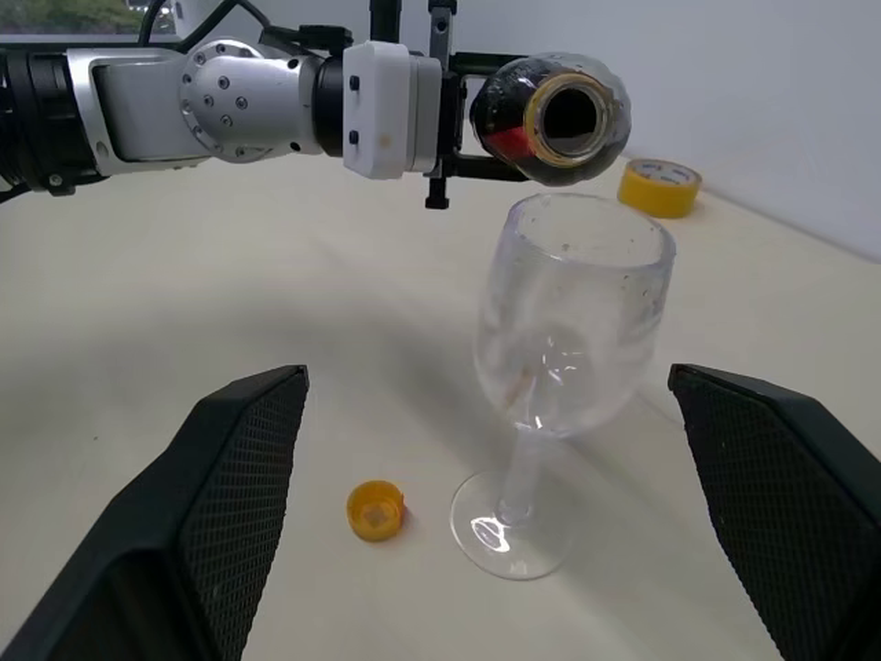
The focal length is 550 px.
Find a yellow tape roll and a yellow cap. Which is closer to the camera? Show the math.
Yellow tape roll: pixel (662, 189), depth ~ 59.2 cm
Yellow cap: pixel (375, 508), depth ~ 29.3 cm
Comparison: 29.3 < 59.2
Closer: yellow cap
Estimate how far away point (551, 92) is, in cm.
20.8
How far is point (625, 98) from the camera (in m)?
0.215
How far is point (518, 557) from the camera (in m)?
0.286
